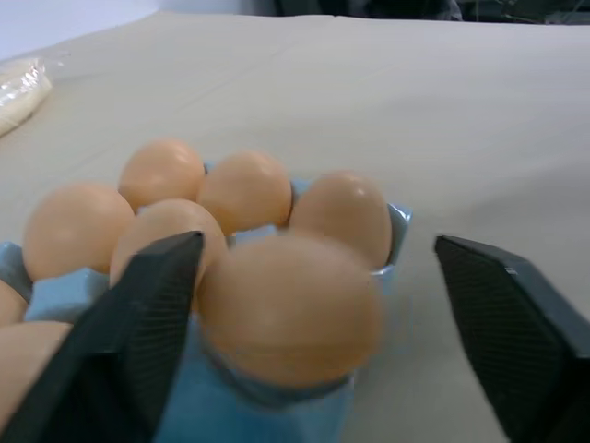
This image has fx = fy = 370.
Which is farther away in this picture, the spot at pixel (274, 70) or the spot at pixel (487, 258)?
That would be the spot at pixel (274, 70).
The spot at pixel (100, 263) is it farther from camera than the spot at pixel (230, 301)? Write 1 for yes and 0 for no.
1
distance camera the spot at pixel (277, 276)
Approximately 8.9 cm.
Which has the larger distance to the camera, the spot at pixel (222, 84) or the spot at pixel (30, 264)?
The spot at pixel (222, 84), it's more distant.
